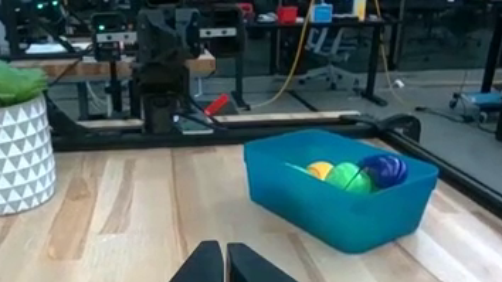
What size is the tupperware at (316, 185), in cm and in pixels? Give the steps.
Real span ≈ 19.4 cm
Edge pixels: (244, 164), (422, 217)
Span in the image = sqrt((422 - 244)^2 + (217 - 164)^2) = 186 px
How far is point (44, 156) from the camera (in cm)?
55.3
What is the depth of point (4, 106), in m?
0.511
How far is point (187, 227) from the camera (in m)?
0.502
